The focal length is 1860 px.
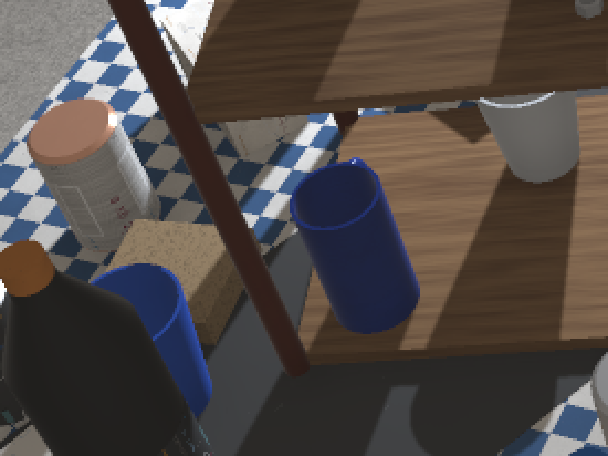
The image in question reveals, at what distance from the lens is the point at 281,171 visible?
5.136ft

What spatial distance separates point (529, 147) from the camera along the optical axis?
141.6 cm

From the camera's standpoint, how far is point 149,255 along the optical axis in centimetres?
150.0

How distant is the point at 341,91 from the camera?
1199 millimetres

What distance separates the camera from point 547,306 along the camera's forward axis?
53.55 inches

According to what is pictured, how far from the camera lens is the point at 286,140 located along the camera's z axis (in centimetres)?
159.1

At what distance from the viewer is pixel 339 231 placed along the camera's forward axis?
1.317m

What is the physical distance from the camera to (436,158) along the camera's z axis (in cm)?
150.4
